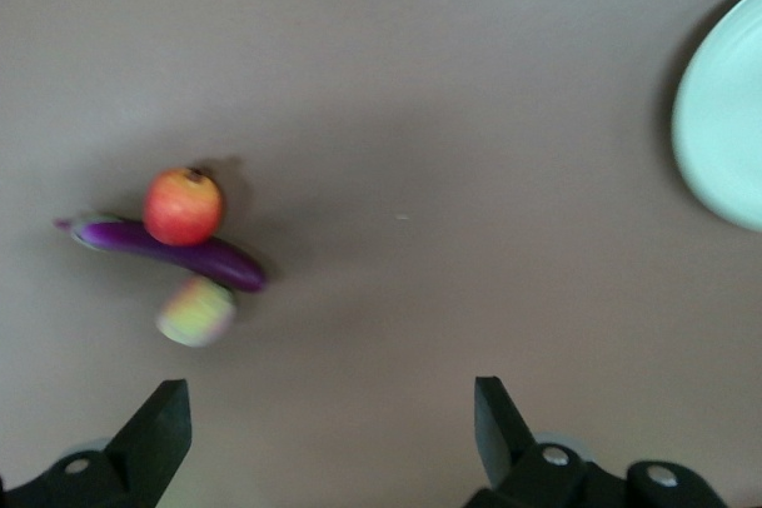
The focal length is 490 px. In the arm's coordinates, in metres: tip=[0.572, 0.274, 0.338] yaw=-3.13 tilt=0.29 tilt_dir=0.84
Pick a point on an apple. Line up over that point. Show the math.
Apple: pixel (182, 200)
Where the gripper would land: (417, 160)
Offset right in the image ≈ -0.225 m
Offset up in the image ≈ -0.034 m
Image right, in the arm's axes = (cos(yaw), sin(yaw)) = (cos(-3.13), sin(-3.13)) = (-1.000, -0.012)
Image up, in the arm's axes = (-sin(yaw), cos(yaw)) = (0.012, -1.000)
Move = offset right · image right + offset up · image up = -0.225 · (-1.000, -0.012) + (-0.034) · (0.012, -1.000) = (0.225, 0.037) m
New position = tip + move = (0.572, 0.274) + (0.225, 0.037) = (0.797, 0.311) m
Distance to move = √(0.225² + 0.037²) = 0.228 m
Lined up before moving (within 0.02 m)? 0.228 ≥ 0.02, so no
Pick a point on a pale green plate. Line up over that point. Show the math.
Pale green plate: pixel (718, 100)
Where the gripper would land: (417, 160)
Offset right in the image ≈ 0.260 m
Offset up in the image ≈ 0.063 m
Image right, in the arm's axes = (cos(yaw), sin(yaw)) = (cos(-3.13), sin(-3.13)) = (-1.000, -0.012)
Image up, in the arm's axes = (-sin(yaw), cos(yaw)) = (0.012, -1.000)
Move = offset right · image right + offset up · image up = 0.260 · (-1.000, -0.012) + 0.063 · (0.012, -1.000) = (-0.259, -0.066) m
New position = tip + move = (0.572, 0.274) + (-0.259, -0.066) = (0.313, 0.208) m
Distance to move = √((-0.259)² + (-0.066)²) = 0.267 m
Lined up before moving (within 0.02 m)? 0.267 ≥ 0.02, so no
